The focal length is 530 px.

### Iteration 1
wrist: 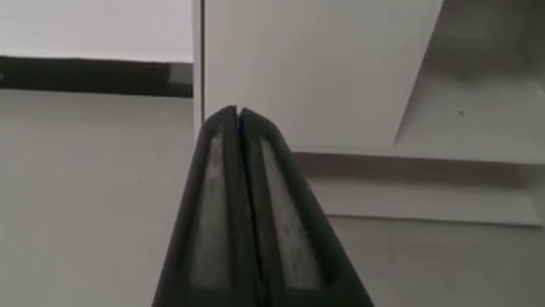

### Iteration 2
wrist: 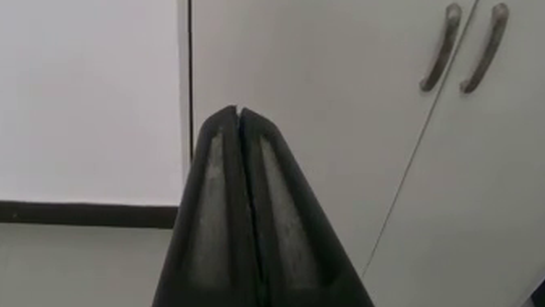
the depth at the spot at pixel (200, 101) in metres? I'd say 0.53 metres.
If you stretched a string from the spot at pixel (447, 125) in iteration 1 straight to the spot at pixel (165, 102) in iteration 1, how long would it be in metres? They're about 0.48 metres apart.
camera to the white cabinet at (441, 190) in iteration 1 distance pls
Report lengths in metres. I'd say 0.86 metres.
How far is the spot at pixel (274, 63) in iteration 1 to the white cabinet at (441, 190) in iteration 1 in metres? The distance is about 0.39 metres.
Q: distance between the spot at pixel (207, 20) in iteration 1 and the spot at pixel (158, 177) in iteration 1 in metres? About 0.36 metres, straight-line.
